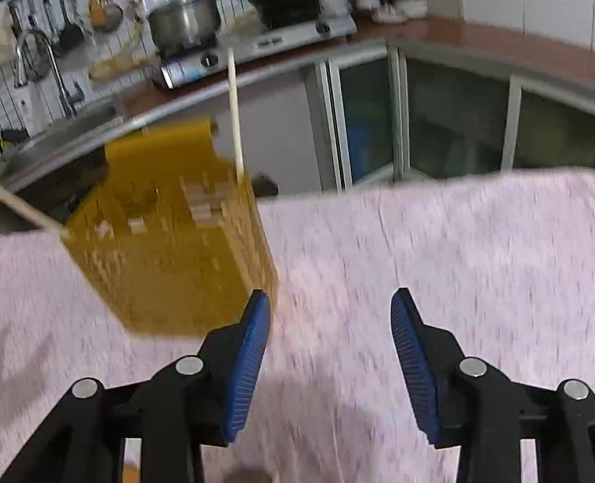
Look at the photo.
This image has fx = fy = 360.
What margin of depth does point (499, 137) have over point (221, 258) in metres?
0.739 m
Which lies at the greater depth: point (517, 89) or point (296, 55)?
point (296, 55)
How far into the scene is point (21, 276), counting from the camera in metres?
0.417 m
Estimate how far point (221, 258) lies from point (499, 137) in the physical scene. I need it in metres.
1.065 m
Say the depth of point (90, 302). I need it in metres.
0.359 m
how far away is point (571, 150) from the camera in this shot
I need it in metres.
0.766 m
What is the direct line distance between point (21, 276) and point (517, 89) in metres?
1.186 m
